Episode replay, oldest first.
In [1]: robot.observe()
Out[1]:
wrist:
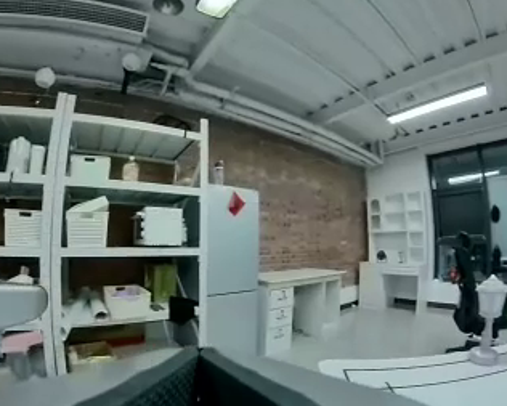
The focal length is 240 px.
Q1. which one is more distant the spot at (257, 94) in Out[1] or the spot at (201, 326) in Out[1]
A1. The spot at (257, 94) in Out[1]

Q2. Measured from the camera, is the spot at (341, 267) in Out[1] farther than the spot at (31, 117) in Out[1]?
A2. Yes

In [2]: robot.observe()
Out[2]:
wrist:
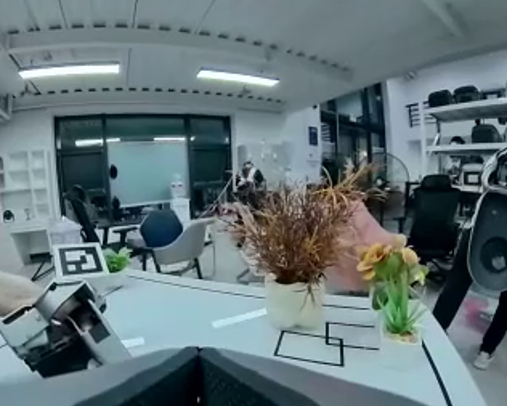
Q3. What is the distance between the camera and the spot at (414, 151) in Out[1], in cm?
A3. Approx. 386 centimetres

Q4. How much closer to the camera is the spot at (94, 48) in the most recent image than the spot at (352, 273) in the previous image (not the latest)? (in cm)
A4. 159 centimetres

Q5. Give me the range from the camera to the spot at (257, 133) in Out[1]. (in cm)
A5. Approx. 296 centimetres

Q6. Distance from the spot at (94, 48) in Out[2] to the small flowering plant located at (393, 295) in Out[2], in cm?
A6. Approx. 345 centimetres

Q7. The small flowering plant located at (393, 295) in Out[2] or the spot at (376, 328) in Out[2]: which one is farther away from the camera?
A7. The spot at (376, 328) in Out[2]

